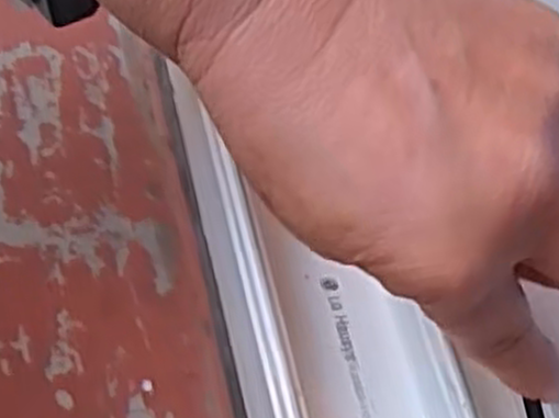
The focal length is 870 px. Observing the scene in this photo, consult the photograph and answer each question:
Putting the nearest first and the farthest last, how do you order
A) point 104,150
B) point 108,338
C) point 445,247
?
point 445,247 → point 108,338 → point 104,150

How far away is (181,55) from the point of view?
0.199 m

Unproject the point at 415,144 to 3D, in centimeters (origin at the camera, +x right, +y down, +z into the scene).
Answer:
(2.8, -1.4, 18.6)

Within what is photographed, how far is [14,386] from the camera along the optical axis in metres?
0.310

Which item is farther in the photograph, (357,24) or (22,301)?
(22,301)

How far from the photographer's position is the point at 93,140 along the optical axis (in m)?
0.366

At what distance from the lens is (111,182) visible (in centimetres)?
35.8

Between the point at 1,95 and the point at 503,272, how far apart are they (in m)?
0.248

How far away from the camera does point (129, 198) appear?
0.356m

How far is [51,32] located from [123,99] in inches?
1.89

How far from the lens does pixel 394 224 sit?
0.186 meters

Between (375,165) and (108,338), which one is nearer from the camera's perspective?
(375,165)

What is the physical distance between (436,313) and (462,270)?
0.018 metres

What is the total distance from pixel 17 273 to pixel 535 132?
0.216 metres

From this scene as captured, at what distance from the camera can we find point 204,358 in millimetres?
325

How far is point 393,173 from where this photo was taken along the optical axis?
0.187 meters

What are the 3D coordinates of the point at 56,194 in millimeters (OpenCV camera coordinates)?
(-92, -6, 352)

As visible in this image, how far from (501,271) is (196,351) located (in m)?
0.155

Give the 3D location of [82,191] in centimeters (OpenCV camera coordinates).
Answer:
(-8.1, -0.7, 35.4)

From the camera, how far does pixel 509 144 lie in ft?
0.608

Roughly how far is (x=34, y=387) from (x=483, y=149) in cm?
19.8

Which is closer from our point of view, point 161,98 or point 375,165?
point 375,165

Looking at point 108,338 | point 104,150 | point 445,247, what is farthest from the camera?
point 104,150
